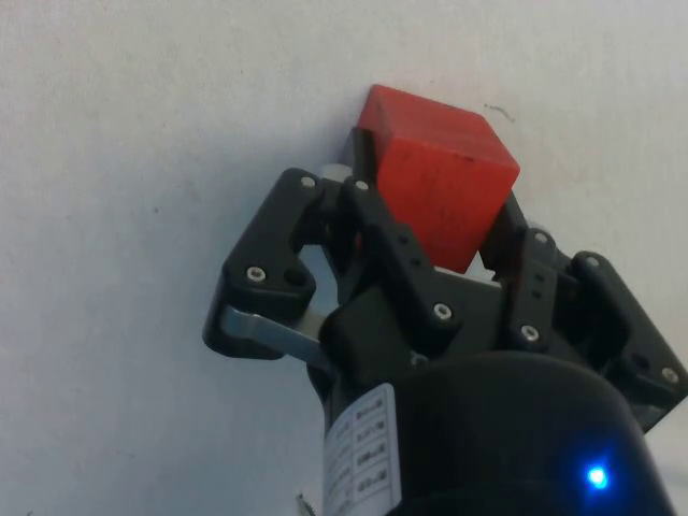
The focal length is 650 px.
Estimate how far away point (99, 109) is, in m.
0.240
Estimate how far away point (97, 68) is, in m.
0.231
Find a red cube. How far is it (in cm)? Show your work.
Position in the image: (435, 188)
Opposite edges: (354, 138), (499, 211)
Apparent size = √((499 − 354)² + (211 − 138)²) = 162 px
True size ≈ 5.8 cm
Depth = focal length × true size ÷ apparent size = 650 × 5.8 ÷ 162 = 23.3 cm
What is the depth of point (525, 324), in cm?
14.9
